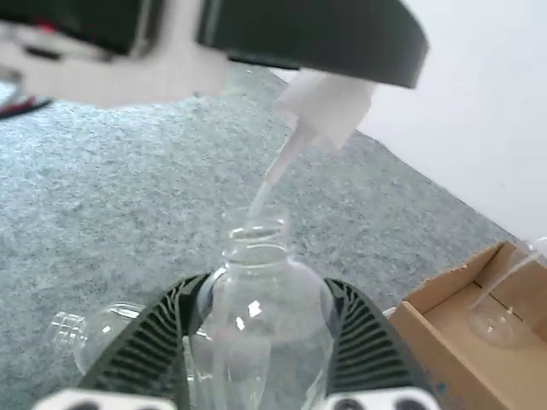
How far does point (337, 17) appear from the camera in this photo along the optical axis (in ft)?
0.226

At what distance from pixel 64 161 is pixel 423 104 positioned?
0.413 m

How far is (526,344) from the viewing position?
1.033 feet

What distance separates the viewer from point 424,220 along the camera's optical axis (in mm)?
431

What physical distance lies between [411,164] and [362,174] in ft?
0.296

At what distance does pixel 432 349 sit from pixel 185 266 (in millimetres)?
175

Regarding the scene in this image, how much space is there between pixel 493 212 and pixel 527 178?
0.180 feet

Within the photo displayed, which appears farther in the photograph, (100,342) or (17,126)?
(17,126)

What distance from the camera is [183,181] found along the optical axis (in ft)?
1.203

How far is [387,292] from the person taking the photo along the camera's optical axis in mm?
324

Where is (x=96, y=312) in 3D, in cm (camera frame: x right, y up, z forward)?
(-11.4, -6.6, 23.8)

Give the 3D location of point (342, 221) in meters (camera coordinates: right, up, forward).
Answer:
(0.061, -0.016, 0.386)

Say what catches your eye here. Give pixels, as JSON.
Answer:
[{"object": "upright bottle", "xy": [261, 329]}]

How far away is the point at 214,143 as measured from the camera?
1.446 feet

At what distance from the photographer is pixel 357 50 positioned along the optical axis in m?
0.075

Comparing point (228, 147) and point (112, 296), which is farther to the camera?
point (228, 147)

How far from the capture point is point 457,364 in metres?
0.214

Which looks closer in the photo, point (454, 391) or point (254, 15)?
point (254, 15)
